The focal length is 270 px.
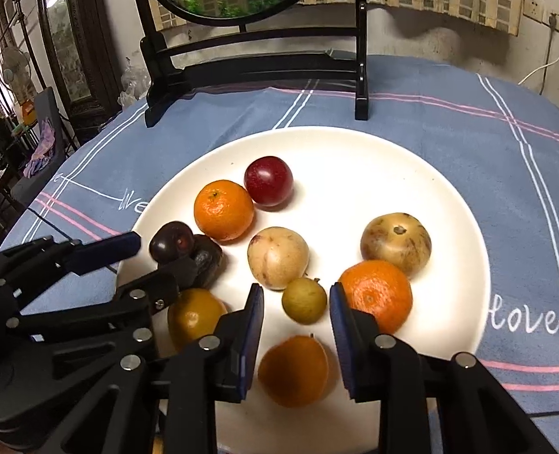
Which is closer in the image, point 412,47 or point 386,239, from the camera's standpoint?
point 386,239

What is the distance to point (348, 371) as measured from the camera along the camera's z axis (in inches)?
2.64

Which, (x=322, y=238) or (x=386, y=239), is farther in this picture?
(x=322, y=238)

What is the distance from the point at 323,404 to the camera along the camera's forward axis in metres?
0.12

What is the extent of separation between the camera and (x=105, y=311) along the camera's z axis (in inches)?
3.34

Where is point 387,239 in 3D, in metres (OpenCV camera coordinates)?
(0.064, 0.007, 0.150)

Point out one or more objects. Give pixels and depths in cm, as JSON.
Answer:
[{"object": "small orange fruit", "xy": [293, 368], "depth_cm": 11.6}, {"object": "black wooden stand", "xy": [257, 63], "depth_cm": 35.8}, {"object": "dark wrinkled fruit", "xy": [209, 263], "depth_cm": 17.4}]

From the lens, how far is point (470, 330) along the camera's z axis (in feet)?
0.37

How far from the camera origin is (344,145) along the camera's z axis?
0.23m

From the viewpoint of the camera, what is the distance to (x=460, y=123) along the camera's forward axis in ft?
0.86

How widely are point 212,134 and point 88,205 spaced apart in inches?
7.22

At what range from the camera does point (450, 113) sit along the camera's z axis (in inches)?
10.90

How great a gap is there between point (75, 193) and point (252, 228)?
28.2 cm

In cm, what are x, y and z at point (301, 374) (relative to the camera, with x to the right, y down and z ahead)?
(0.9, 7.0, 11.4)

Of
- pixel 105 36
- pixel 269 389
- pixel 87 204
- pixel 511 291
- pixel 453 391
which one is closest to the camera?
pixel 453 391

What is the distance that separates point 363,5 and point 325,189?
251 mm

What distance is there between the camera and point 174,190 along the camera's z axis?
22.4 centimetres

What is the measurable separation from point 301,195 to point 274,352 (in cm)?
13.6
